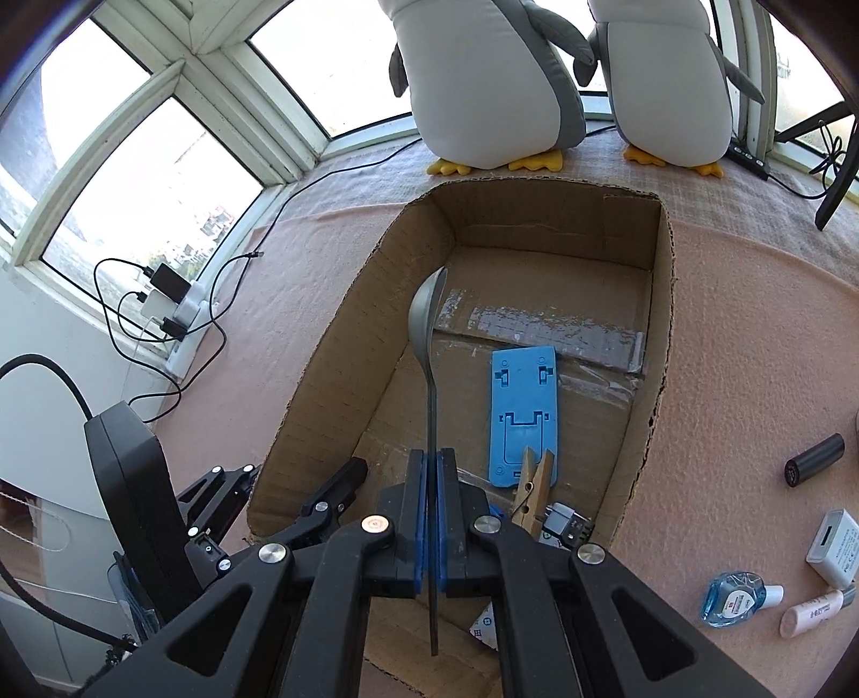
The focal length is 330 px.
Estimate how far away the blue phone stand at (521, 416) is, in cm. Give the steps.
True size ≈ 3.7 cm
Edge pixels: (489, 416), (557, 416)
Size in the image = 557 − 489 = 68 px
Distance from the camera = focal length × true size / size in the image = 330 × 3.7 / 68 = 18.0 cm
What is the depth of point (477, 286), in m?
0.228
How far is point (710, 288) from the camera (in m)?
0.158
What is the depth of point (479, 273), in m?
0.232
